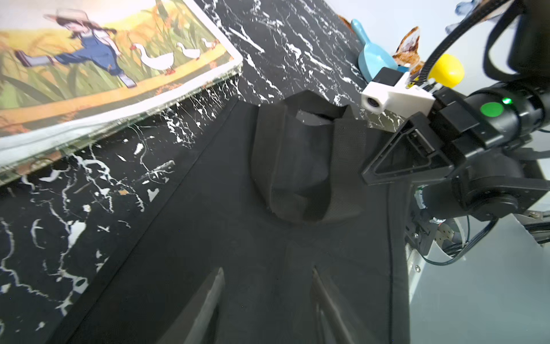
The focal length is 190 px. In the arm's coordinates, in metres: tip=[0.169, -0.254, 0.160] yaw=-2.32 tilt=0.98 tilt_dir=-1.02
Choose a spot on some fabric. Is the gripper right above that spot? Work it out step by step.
Fabric: at (214, 226)
Where the gripper would land: (222, 273)
Error right in the image: about -0.015 m
Error up in the image: about 0.048 m
Image right, in the arm's axes = (cos(yaw), sin(yaw)) = (cos(-2.32), sin(-2.32)) = (-0.681, -0.732)
Image up, in the arm's axes = (-sin(yaw), cos(yaw)) = (0.732, -0.681)
Move = error right * image right + error up * image up = -0.015 * (-0.681, -0.732) + 0.048 * (0.732, -0.681) = (0.045, -0.022) m
Target = tip + move = (0.169, -0.254) + (0.045, -0.022) = (0.214, -0.276) m
Distance to move = sqrt(0.045^2 + (-0.022)^2) = 0.050 m
Lined up (within 0.02 m)? 0.050 >= 0.02, so no
